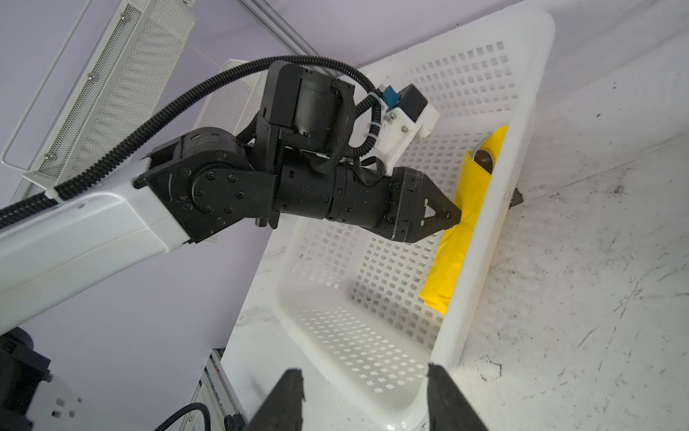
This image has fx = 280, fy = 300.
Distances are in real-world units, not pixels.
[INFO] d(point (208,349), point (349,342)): 534 mm
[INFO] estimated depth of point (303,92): 208 mm
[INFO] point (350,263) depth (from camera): 441 mm
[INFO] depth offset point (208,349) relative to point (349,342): 384 mm
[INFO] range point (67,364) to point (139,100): 485 mm
